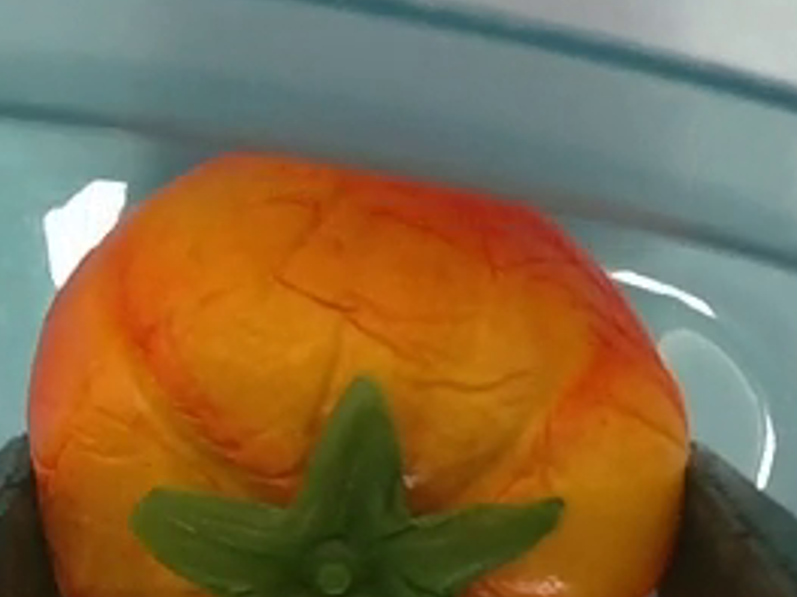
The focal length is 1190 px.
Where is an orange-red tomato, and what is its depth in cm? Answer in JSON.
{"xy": [340, 413], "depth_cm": 10.9}
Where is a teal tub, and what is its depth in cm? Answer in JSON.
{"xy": [310, 4], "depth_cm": 8.8}
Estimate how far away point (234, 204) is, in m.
0.115
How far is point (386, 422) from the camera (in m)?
0.109
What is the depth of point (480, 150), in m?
0.095
